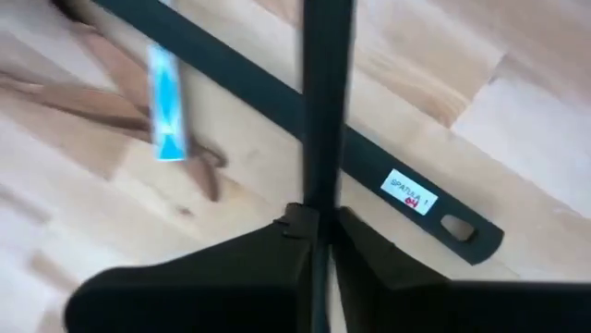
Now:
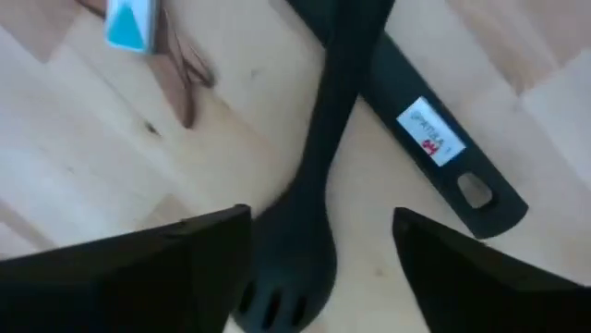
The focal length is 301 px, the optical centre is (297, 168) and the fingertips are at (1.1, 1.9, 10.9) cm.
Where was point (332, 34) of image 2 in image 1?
[305, 135]
